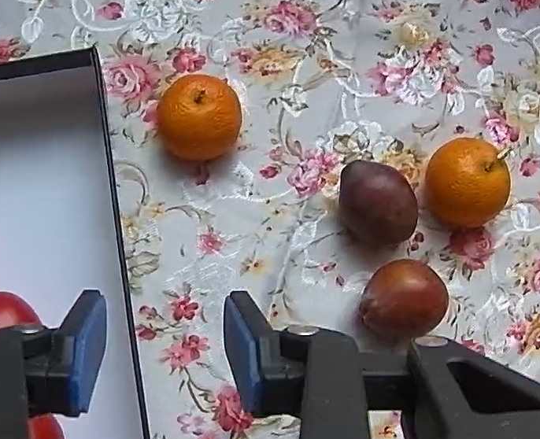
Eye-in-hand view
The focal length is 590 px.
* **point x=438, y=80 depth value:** 0.31 meters
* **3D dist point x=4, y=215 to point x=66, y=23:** 0.12 meters
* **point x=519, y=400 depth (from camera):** 0.08 meters
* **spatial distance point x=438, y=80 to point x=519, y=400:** 0.26 meters
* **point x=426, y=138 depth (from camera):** 0.30 meters
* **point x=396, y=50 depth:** 0.32 meters
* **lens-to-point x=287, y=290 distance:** 0.27 meters
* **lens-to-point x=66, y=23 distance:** 0.30 meters
